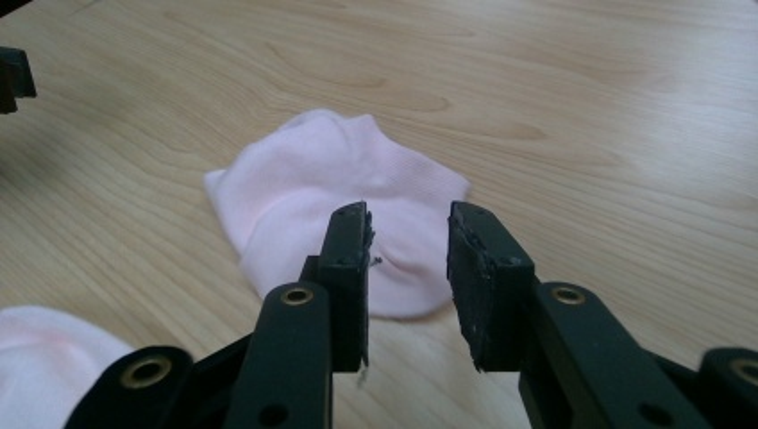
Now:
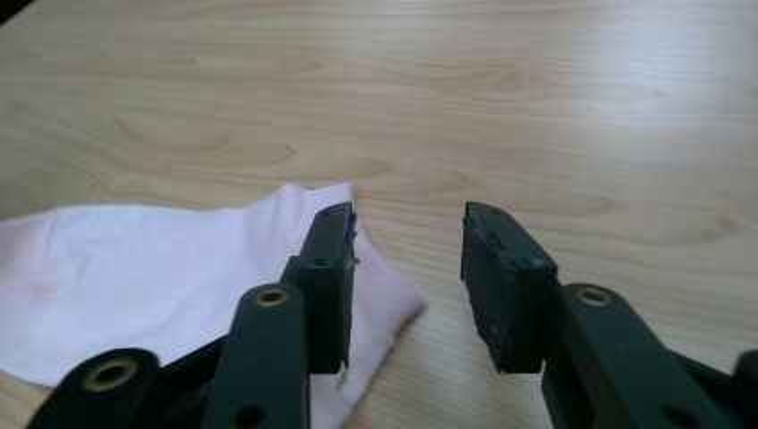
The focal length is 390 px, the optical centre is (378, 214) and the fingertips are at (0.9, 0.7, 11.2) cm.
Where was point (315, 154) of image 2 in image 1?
[472, 111]
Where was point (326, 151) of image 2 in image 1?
[482, 110]
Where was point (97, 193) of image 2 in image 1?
[255, 105]
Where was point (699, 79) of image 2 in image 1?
out of view
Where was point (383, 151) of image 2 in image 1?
[538, 120]
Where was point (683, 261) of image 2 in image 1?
out of view
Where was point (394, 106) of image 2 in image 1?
[548, 84]
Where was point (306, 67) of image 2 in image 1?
[459, 33]
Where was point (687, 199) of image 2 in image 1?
out of view
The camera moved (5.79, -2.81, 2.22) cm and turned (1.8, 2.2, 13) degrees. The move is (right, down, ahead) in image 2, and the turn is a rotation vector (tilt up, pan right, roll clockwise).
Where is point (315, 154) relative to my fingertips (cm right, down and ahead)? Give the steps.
Match in image 1: (472, 111)
Lens distortion: small
Without the rotation = (472, 111) rotated by (-1.8, -2.2, -13) degrees = (432, 108)
Shift in x = 432 - 315 = 117 px
Pixels from centre = 432 - 378 = 54 px
Depth = (focal length * move right - pixels from centre * move ahead) / shift = (390 * 5.79 - 54 * 2.22) / 117 = (2258.1 - 119.88) / 117 = 2138.22 / 117 = 18.3 cm
Right of the camera = (x - centre x) * depth / focal length = (315 - 378) * 18.3 / 390 = -3.0 cm
Down from the camera = (y - centre y) * depth / focal length = (154 - 214) * 18.3 / 390 = -2.8 cm
From the fingertips = (right, down, depth) - fingertips = (-3.0, -2.8, 18.3) - (0.9, 0.7, 11.2) = (-3.9, -3.5, 7.1) cm
Between the fingers? no
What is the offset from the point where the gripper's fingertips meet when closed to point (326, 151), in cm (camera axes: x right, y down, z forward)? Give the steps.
Match in image 1: (482, 110)
Lens distortion: small
Without the rotation = (482, 110) rotated by (-1.8, -2.2, -13) degrees = (441, 105)
Shift in x = 441 - 326 = 115 px
Pixels from centre = 441 - 378 = 63 px
Depth = (focal length * move right - pixels from centre * move ahead) / shift = (390 * 5.79 - 63 * 2.22) / 115 = (2258.1 - 139.86) / 115 = 2118.24 / 115 = 18.4 cm
Right of the camera = (x - centre x) * depth / focal length = (326 - 378) * 18.4 / 390 = -2.5 cm
Down from the camera = (y - centre y) * depth / focal length = (151 - 214) * 18.4 / 390 = -3.0 cm
From the fingertips = (right, down, depth) - fingertips = (-2.5, -3.0, 18.4) - (0.9, 0.7, 11.2) = (-3.4, -3.7, 7.2) cm
Between the fingers? no
